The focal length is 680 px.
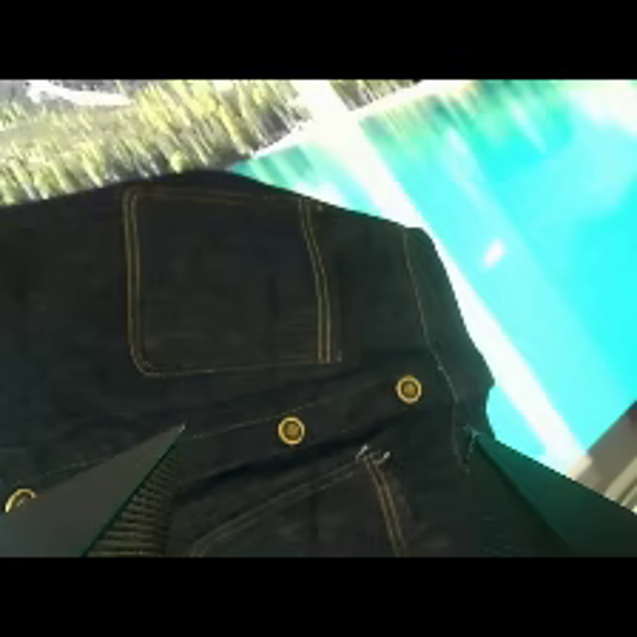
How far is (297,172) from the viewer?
1.765ft

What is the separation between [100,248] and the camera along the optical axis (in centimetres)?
42.4

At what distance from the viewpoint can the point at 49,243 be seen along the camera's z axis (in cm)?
41.8

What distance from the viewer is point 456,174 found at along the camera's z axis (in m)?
0.60

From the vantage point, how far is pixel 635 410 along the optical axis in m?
0.58

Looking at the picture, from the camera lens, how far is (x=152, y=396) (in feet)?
1.35

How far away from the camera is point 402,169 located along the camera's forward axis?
22.84 inches

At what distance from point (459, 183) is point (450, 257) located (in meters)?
0.07

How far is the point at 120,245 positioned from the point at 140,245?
0.01 meters

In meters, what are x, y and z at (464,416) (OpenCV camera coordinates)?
(0.122, 0.063, 0.495)

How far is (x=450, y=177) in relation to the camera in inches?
23.54

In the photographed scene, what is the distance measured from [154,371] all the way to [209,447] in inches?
2.25

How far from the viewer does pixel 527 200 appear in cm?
62.4

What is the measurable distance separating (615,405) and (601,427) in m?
0.03

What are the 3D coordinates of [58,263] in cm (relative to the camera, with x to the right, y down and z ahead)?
(-14.5, -4.0, 41.4)

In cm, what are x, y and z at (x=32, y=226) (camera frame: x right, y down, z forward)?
(-16.3, -6.4, 42.0)
